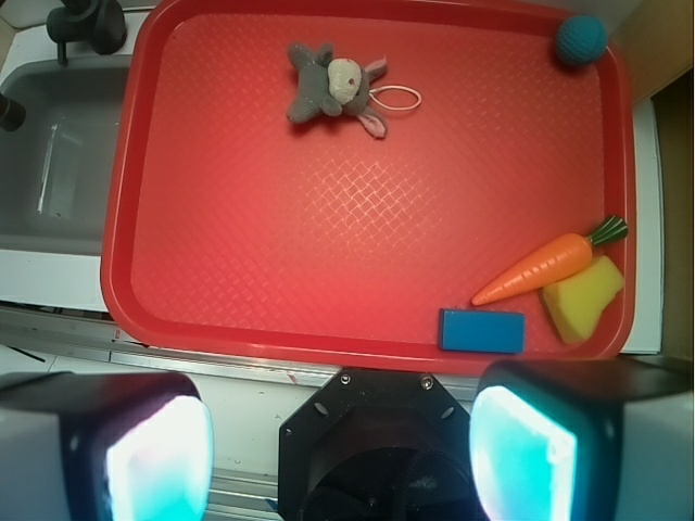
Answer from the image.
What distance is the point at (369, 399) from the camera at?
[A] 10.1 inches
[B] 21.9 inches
A
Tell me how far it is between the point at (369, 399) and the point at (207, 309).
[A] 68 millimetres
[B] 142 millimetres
B
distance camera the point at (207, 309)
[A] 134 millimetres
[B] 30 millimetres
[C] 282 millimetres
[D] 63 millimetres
C
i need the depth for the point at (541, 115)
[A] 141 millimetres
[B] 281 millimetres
B
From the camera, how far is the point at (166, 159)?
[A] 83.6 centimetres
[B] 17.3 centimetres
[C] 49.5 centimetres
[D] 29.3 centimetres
D
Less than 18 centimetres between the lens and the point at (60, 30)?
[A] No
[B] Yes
A
